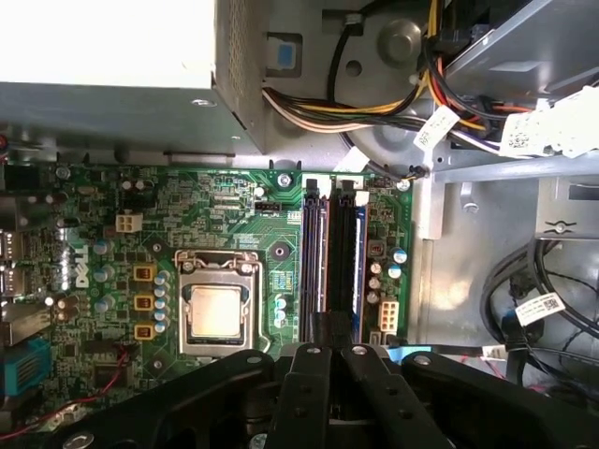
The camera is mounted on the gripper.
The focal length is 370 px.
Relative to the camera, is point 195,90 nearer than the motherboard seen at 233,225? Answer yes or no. yes
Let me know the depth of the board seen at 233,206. 22 cm
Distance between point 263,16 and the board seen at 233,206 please 12 cm
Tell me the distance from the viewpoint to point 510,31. 13 cm
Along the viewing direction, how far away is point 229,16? 9 cm
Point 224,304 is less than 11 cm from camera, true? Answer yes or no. no
